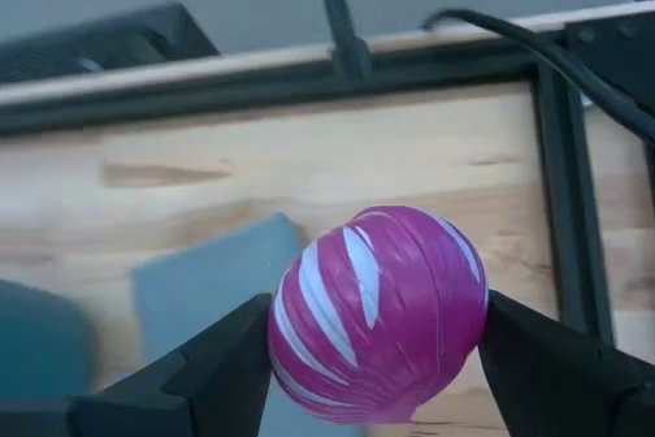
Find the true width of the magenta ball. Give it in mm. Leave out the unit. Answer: 42
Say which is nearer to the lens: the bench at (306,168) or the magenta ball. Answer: magenta ball
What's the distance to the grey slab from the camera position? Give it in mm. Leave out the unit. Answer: 239
